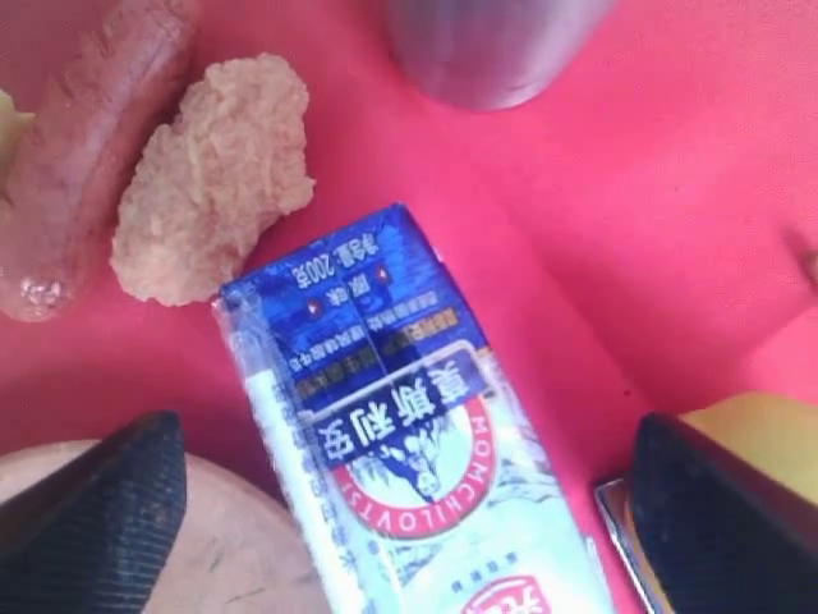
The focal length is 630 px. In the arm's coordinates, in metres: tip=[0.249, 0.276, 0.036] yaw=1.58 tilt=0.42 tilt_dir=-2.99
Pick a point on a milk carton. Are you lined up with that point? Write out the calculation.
Milk carton: at (385, 409)
Going straight down, the gripper lands at: (415, 455)
Offset right in the picture ≈ -0.006 m
Offset up in the picture ≈ 0.008 m
Picture right, in the arm's axes = (cos(yaw), sin(yaw)) = (cos(1.58), sin(1.58)) = (-0.009, 1.000)
Picture up, in the arm's axes = (-sin(yaw), cos(yaw)) = (-1.000, -0.009)
Move = offset right × picture right + offset up × picture up = -0.006 × (-0.009, 1.000) + 0.008 × (-1.000, -0.009) = (-0.008, -0.006) m
Target = tip + move = (0.249, 0.276) + (-0.008, -0.006) = (0.241, 0.270) m
Length of the move = √((-0.008)² + (-0.006)²) = 0.010 m
Lined up (within 0.02 m)? 0.010 < 0.02, so yes
